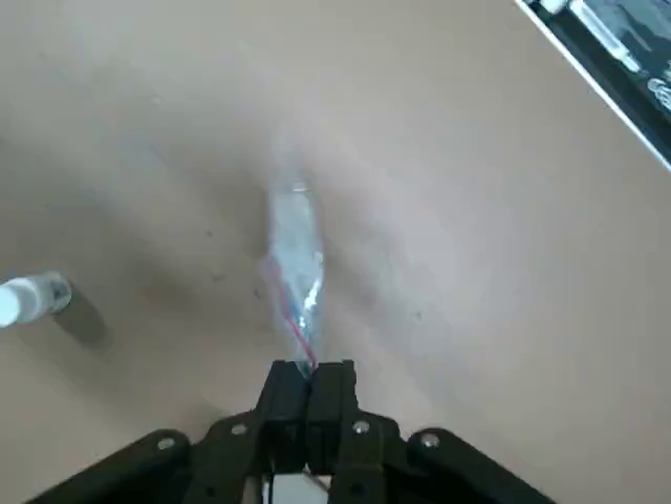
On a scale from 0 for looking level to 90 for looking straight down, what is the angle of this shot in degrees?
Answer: 85
